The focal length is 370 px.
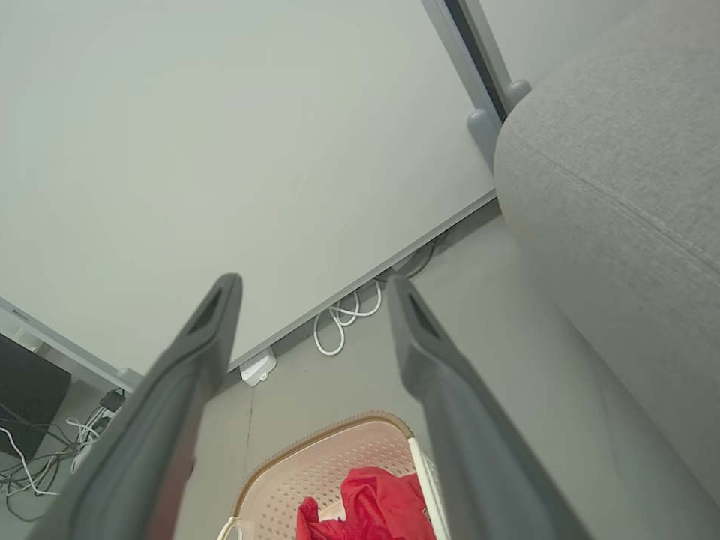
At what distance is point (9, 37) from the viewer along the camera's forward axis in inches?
17.54

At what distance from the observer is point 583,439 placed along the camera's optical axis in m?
0.473

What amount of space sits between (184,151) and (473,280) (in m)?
0.585

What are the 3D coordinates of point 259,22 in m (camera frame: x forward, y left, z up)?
(0.514, 0.147, 0.364)

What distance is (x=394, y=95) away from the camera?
24.23 inches

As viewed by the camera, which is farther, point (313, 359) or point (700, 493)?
point (313, 359)

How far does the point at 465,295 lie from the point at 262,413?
51.7 cm

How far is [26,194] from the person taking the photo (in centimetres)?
56.6

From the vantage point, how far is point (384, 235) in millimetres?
764

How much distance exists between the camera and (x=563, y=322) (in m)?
0.589

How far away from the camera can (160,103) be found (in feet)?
1.771

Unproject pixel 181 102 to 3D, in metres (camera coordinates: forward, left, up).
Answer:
(0.547, 0.284, 0.267)

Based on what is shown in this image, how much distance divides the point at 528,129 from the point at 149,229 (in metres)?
0.628

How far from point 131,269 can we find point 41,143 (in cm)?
26.7

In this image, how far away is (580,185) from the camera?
0.292m

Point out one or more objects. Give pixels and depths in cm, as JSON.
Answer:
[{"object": "seat", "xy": [665, 188], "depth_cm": 23.3}, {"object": "basket", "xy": [320, 442], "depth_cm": 49.9}, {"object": "clothing", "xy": [373, 502], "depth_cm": 43.0}]

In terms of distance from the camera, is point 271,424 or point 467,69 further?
point 271,424

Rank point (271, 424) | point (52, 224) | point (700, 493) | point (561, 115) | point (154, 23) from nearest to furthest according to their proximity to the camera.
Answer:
point (561, 115) → point (700, 493) → point (154, 23) → point (52, 224) → point (271, 424)
